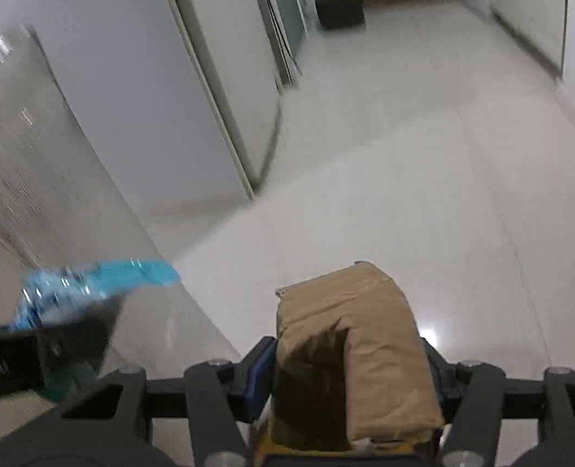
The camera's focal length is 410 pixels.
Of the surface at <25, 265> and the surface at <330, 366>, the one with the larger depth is the surface at <25, 265>.
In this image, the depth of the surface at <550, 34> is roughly 1129 mm.
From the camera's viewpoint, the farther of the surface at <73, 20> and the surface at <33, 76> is the surface at <73, 20>.
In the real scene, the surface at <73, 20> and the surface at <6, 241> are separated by 810 mm, point to point.
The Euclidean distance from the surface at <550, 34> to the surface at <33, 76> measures 1556 mm.
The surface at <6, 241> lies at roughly 290 mm from the camera.
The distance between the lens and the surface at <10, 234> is 295 mm.
